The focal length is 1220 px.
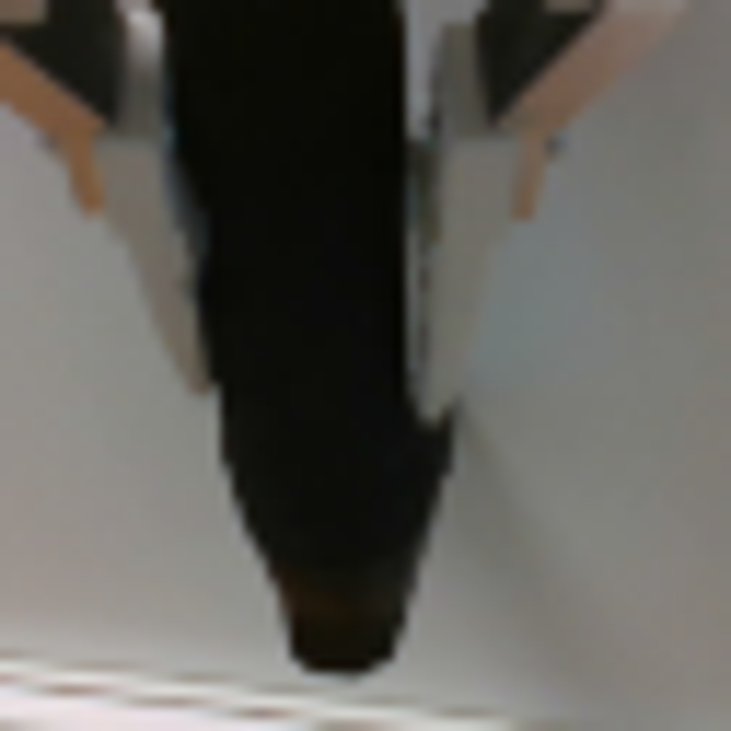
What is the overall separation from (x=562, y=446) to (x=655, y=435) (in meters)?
0.021

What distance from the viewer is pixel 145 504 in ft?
1.049

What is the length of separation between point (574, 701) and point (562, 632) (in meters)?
0.028

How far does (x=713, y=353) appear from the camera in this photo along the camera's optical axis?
262mm

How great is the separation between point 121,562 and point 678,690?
0.502ft

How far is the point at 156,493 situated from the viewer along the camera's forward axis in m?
0.317

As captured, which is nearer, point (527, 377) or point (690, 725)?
point (527, 377)

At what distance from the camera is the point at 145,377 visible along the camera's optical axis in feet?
0.962

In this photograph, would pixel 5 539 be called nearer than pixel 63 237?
No

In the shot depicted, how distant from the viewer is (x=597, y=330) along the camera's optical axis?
0.263 m

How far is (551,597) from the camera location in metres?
0.315

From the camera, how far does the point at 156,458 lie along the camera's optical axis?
1.014 feet

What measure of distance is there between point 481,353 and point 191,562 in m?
0.110

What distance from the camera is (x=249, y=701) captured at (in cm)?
35.5

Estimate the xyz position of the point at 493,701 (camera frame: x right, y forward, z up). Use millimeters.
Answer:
(35, 342, -93)

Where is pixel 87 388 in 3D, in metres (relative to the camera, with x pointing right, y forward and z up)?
(-0.068, 0.297, -0.006)

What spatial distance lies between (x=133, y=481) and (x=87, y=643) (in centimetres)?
6.8

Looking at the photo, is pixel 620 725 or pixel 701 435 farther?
pixel 620 725

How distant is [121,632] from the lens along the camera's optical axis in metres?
0.351

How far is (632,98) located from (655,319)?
0.051 metres

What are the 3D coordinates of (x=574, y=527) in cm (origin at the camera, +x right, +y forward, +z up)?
(5.1, 29.9, -4.0)
